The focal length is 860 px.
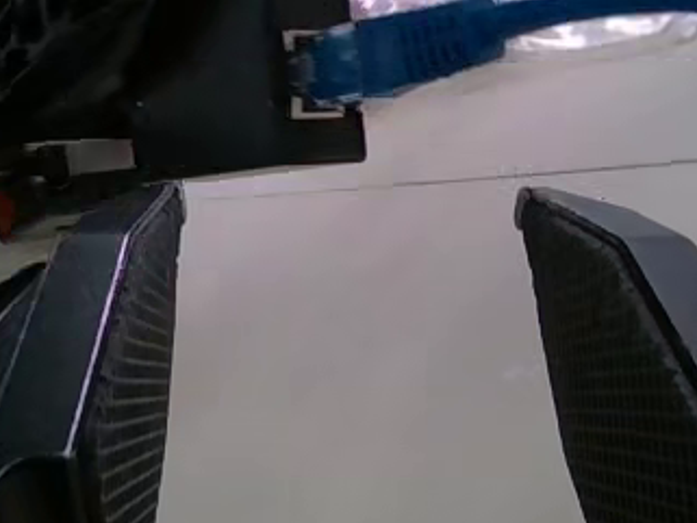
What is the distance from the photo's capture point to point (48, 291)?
0.072 m

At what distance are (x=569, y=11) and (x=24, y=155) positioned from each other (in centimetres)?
11.4

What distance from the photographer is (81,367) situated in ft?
0.214

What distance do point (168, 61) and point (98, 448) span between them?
0.093m

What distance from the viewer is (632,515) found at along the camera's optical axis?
3.03 inches

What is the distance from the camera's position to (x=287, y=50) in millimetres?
128

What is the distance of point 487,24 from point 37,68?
8.9 cm

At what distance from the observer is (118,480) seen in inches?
2.68

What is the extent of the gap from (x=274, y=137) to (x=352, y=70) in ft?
0.056

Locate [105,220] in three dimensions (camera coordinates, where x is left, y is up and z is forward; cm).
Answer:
(2.4, 0.4, 8.3)

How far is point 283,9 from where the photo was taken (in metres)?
0.127

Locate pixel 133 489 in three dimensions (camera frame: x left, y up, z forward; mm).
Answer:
(18, -19, 72)

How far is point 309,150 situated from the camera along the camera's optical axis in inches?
5.19

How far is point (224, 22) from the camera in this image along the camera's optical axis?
0.131m

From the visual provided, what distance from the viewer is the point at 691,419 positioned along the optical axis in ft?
0.218

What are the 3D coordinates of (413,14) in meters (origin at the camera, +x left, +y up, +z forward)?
(-0.009, 0.033, 0.112)

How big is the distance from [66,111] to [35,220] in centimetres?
2.8
